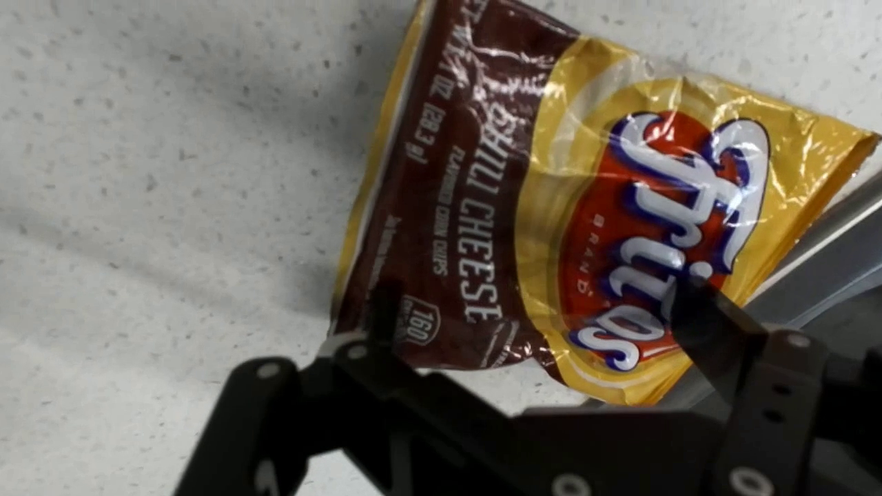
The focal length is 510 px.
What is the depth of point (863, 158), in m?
0.151
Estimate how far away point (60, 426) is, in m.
0.224
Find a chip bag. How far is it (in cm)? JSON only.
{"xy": [586, 174], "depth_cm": 13.9}
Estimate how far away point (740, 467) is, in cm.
7.3
